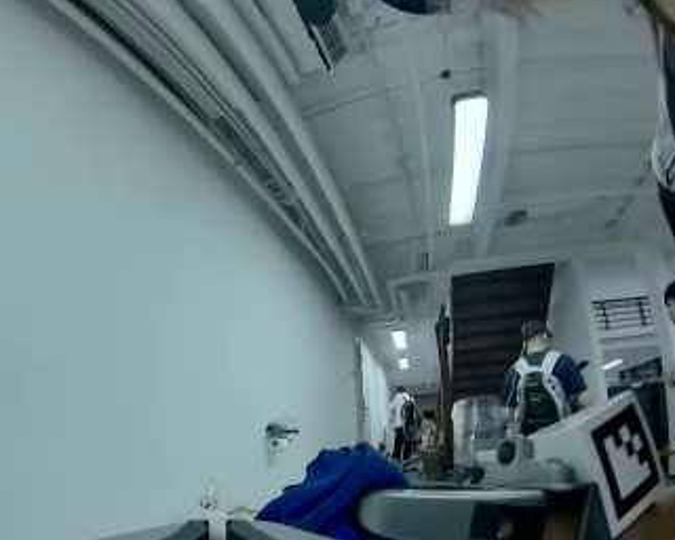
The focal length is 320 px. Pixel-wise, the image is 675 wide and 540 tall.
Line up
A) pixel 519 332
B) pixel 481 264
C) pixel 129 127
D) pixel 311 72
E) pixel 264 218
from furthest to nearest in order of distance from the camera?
pixel 519 332, pixel 481 264, pixel 264 218, pixel 311 72, pixel 129 127

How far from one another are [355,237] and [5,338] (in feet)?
8.280

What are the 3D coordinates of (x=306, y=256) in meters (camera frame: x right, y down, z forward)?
(-0.289, -0.137, 3.177)

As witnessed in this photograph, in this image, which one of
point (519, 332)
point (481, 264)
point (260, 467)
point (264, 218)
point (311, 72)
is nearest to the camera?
point (260, 467)

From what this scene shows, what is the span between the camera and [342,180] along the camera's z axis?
2.666 meters

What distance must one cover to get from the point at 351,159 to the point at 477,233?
160.4 cm

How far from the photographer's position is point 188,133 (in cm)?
162.1

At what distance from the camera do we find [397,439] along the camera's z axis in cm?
502.5

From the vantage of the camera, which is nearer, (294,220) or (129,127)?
(129,127)

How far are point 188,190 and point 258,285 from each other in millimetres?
738

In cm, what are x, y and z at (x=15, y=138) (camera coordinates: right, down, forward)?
(-86.9, -47.6, 63.9)

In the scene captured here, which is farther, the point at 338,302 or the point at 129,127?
the point at 338,302

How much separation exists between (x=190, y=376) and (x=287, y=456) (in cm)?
109.6

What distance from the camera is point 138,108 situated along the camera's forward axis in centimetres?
125.4

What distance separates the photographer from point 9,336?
488 millimetres

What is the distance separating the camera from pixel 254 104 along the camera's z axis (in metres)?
1.580

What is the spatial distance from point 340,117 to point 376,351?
11.125ft

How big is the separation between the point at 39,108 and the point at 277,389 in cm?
185.8

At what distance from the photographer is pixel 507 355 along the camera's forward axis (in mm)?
4530

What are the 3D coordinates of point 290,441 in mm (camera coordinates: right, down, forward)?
(-248, 1057, 1781)

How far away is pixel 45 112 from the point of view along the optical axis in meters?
0.763

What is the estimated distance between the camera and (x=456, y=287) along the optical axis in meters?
4.212

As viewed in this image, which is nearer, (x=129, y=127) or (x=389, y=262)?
(x=129, y=127)
